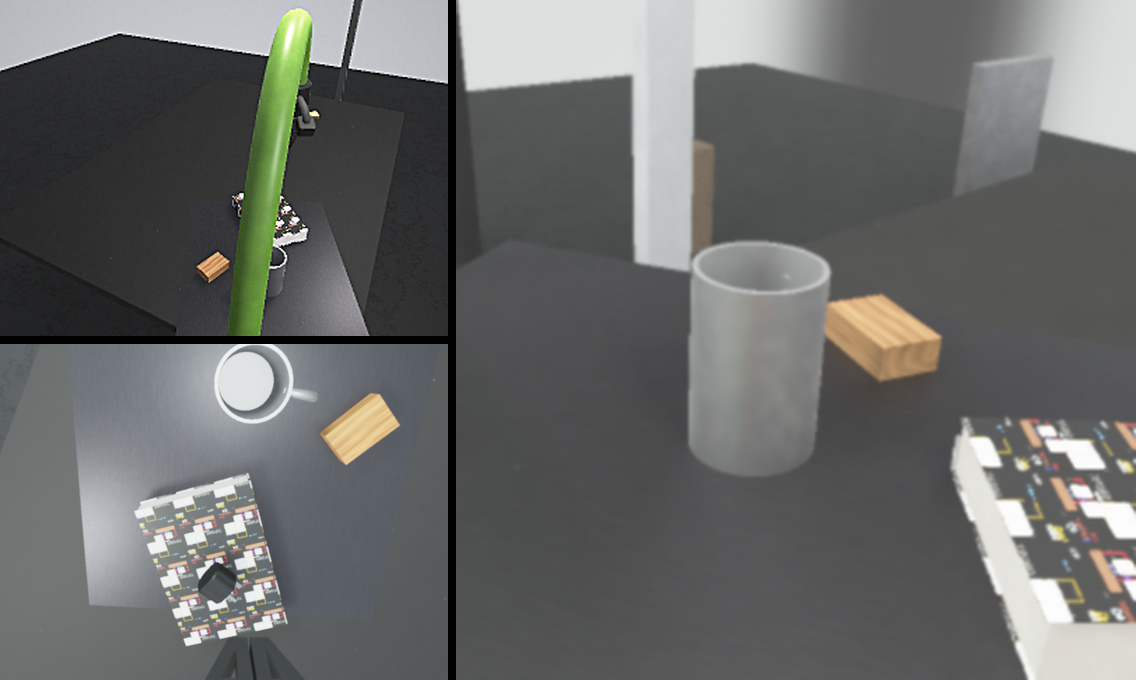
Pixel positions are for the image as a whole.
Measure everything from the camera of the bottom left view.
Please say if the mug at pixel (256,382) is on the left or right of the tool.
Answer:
right
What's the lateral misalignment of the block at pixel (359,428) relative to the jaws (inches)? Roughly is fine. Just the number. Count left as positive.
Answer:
-6
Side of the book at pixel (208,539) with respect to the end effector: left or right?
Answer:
left
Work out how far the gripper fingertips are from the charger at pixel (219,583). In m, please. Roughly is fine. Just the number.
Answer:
0.34
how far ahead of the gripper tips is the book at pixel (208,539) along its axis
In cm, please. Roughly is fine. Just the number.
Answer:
33
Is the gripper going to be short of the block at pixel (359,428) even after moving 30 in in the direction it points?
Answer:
No.
